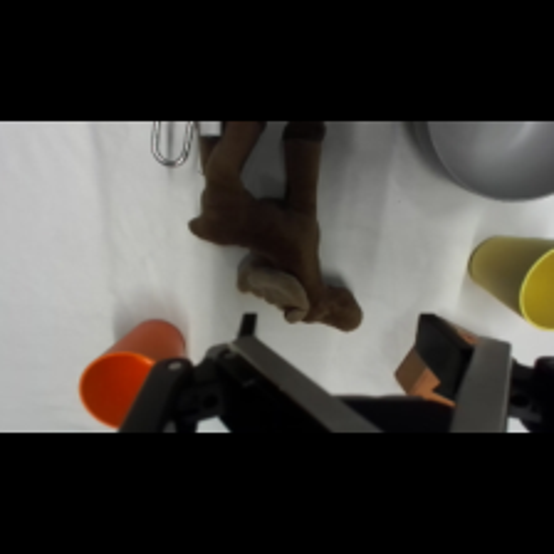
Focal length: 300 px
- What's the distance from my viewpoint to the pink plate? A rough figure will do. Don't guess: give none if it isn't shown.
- none
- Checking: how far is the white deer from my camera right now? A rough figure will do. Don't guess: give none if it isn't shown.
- none
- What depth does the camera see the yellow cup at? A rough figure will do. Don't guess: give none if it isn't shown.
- 26 cm.
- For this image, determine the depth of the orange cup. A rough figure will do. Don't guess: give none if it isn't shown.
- 32 cm.
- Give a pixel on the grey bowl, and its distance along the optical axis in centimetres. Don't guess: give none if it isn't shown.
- [488, 154], 28 cm
